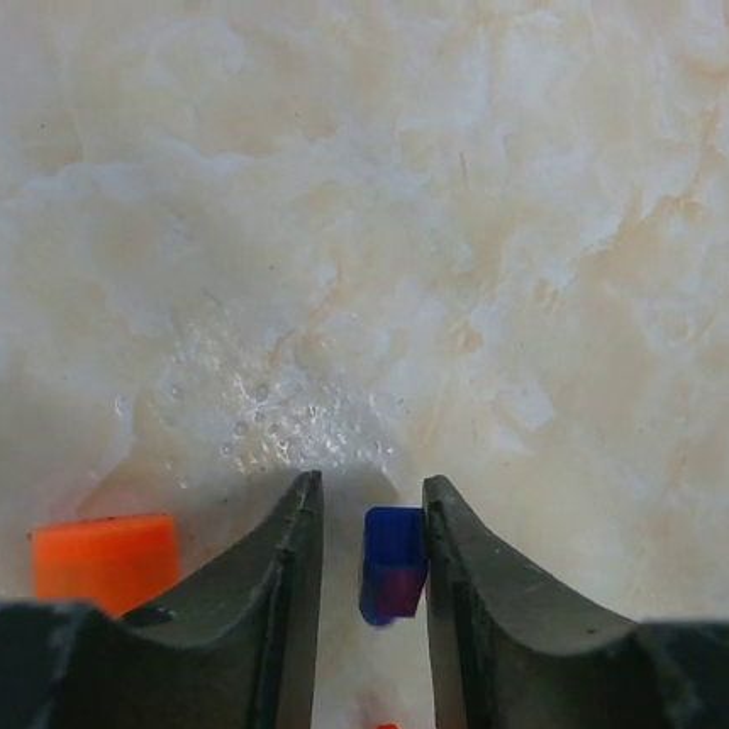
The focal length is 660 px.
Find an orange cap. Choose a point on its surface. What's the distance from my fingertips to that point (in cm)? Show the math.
Where the fingertips would meet: pixel (375, 493), depth ≈ 14.9 cm
Orange cap: pixel (116, 563), depth ≈ 12.6 cm
Forward = object depth − fingertip depth = 12.6 − 14.9 = -2.3 cm
Right of the fingertips ≈ -5.0 cm
Down from the fingertips ≈ 1.1 cm
Straight-line distance = √(forward² + right² + down²) = √((-2.3)² + (-5.0)² + 1.1²) = 5.6 cm
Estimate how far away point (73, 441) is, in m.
0.14
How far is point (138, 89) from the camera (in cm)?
14.0
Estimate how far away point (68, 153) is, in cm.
13.5
